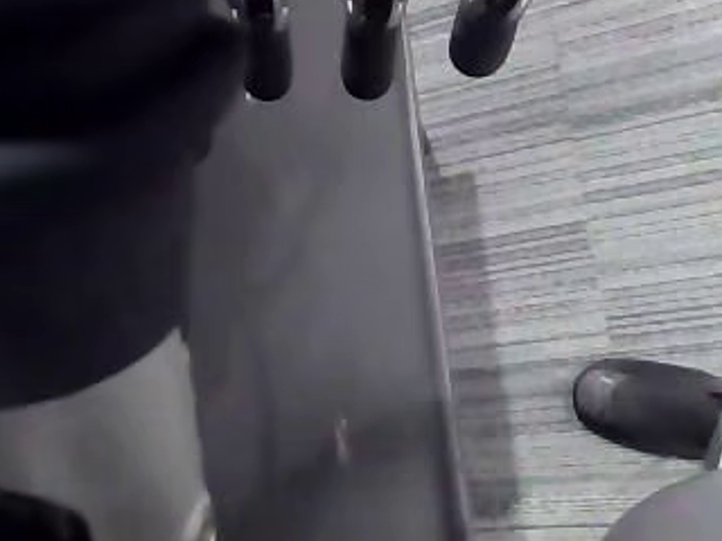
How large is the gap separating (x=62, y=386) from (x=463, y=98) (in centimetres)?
65.8

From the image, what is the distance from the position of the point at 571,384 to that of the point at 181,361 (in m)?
0.562

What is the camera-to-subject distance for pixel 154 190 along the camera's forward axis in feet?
0.208

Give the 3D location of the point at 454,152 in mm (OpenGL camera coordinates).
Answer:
(91, 118, -680)

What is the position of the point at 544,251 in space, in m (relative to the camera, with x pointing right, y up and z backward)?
(0.164, 0.018, -0.633)

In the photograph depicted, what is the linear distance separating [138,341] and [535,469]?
1.894 feet

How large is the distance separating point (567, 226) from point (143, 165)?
1.990 ft

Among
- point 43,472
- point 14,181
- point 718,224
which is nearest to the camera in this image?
point 14,181

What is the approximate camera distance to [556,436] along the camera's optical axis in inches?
23.69

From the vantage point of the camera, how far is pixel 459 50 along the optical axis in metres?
0.157

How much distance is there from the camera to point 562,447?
0.598 metres

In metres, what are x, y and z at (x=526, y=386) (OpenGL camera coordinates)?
(0.143, -0.101, -0.617)

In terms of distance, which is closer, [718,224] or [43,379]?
[43,379]

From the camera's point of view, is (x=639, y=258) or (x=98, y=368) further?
(x=639, y=258)

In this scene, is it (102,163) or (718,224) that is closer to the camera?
(102,163)

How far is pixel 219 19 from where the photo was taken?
6.3 centimetres

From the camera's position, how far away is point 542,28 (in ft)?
2.212

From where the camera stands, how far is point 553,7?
2.213 ft

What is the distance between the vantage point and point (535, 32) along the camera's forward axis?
0.676 metres

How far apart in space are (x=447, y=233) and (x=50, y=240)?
619 mm

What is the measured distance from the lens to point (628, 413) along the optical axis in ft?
1.840

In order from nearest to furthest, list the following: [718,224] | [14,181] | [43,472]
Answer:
1. [14,181]
2. [43,472]
3. [718,224]

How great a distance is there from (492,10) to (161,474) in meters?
0.105
